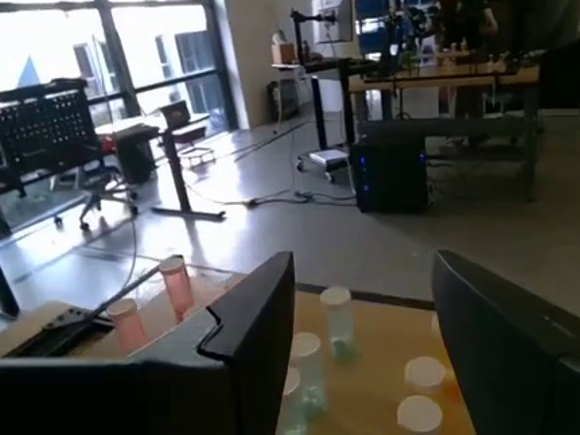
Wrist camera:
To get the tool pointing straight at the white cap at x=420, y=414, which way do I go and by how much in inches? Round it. right: 2 / down: 6
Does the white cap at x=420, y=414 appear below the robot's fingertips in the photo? Yep.
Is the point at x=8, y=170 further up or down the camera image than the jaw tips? Up.
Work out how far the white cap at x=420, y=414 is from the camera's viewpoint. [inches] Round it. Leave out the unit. 10
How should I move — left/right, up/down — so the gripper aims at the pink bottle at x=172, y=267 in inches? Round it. left: 7 / down: 7
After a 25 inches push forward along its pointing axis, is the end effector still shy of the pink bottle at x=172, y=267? Nope.
